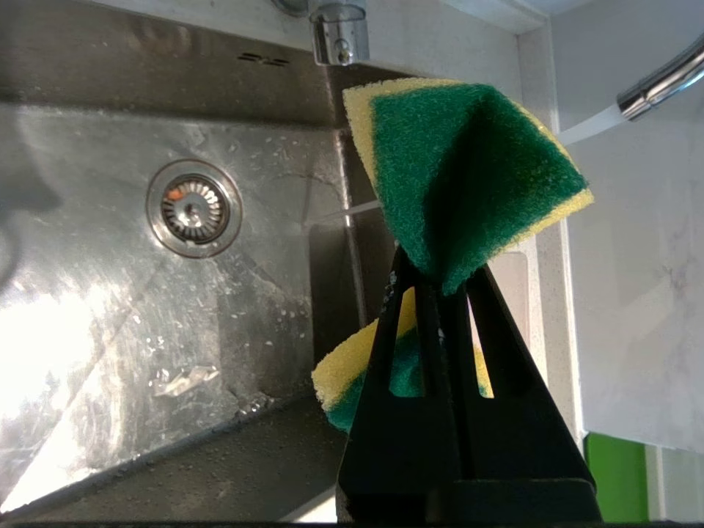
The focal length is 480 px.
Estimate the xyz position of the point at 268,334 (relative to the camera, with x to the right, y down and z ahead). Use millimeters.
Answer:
(-103, 89, 607)

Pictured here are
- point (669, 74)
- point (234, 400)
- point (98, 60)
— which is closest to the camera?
point (669, 74)

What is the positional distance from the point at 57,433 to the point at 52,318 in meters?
0.107

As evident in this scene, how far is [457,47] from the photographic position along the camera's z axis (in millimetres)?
555

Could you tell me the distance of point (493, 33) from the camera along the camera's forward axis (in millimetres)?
592

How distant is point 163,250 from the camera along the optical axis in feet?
1.781

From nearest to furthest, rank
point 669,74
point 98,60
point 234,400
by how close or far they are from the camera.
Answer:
point 669,74 → point 98,60 → point 234,400

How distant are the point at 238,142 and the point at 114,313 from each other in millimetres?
243

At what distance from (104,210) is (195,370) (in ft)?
0.639

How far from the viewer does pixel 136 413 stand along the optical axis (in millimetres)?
510

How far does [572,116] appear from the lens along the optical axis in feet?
1.898

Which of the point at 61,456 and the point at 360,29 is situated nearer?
the point at 360,29

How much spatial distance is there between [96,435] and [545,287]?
542 mm

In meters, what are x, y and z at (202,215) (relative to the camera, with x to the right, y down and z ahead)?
(-0.171, -0.056, 0.573)

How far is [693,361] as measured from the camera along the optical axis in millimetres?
514

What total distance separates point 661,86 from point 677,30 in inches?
11.21

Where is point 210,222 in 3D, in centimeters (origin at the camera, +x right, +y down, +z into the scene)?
(-16.4, -4.8, 57.7)

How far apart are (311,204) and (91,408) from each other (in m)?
0.343

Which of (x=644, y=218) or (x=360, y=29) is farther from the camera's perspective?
(x=644, y=218)

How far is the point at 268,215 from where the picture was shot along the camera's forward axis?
0.620m

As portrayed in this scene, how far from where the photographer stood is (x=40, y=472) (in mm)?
458

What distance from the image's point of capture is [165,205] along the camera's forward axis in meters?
0.550

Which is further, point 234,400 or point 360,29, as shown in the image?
point 234,400
